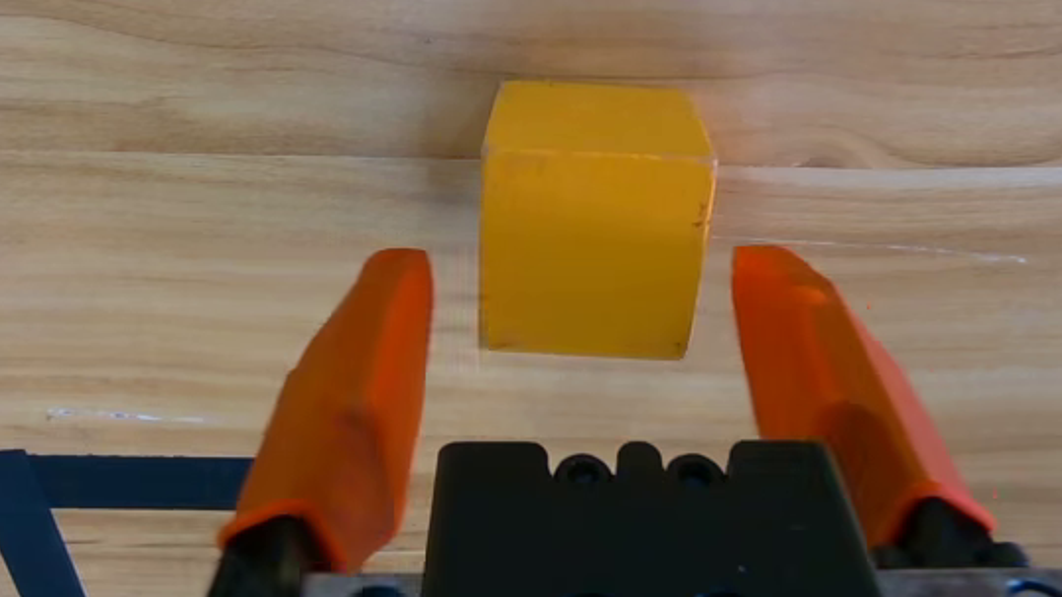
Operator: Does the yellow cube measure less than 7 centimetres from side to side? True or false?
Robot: True
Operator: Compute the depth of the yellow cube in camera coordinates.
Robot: The camera is 12.4 centimetres from the yellow cube.
